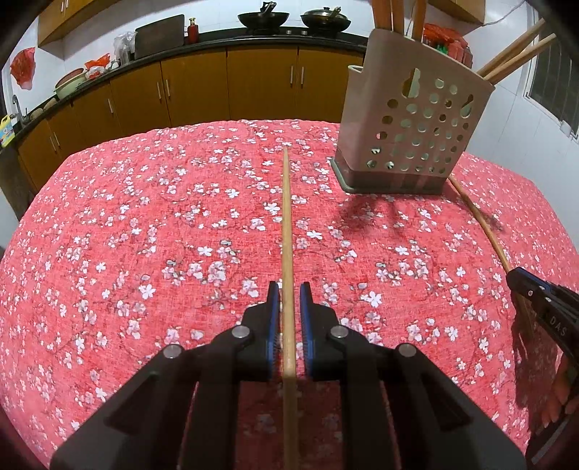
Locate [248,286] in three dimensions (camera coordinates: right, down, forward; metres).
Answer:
(-0.024, 0.031, 0.130)

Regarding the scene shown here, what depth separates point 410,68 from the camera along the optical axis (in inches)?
3.92

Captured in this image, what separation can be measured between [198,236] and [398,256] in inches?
5.79

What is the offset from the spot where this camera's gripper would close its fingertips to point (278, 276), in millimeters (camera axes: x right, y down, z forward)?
(-6, -9, 6)

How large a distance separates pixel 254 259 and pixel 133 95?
4.645 feet

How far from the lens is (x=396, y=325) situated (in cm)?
11.7

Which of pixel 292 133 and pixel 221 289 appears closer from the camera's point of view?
pixel 221 289

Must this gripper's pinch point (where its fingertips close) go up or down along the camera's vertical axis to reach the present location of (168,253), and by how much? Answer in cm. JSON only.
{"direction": "up", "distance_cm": 2.2}

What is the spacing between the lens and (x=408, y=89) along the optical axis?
0.114 m

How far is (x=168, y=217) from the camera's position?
6.40 inches

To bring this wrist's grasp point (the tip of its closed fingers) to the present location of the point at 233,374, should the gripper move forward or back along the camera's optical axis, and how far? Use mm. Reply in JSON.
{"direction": "back", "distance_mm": 72}

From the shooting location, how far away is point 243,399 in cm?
8.8

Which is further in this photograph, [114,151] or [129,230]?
[114,151]

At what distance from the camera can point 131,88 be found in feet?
2.700

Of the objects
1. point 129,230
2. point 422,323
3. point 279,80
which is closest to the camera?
point 422,323

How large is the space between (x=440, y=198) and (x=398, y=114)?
0.120 m

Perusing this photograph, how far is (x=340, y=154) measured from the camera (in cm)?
19.5

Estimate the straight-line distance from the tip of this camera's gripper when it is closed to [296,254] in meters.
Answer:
0.028

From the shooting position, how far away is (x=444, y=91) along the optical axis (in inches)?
4.35

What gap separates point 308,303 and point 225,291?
0.055 m

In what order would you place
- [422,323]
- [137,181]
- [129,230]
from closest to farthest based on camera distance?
1. [422,323]
2. [129,230]
3. [137,181]

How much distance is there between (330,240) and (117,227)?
0.179 m

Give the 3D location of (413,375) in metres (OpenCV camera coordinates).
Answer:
(0.041, 0.046, 0.054)

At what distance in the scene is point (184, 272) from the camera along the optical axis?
132mm

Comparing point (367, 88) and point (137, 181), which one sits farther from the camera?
point (137, 181)

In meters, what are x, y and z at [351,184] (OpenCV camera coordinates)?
(0.056, -0.045, 0.189)

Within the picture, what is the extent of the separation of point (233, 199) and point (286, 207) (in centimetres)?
4.8
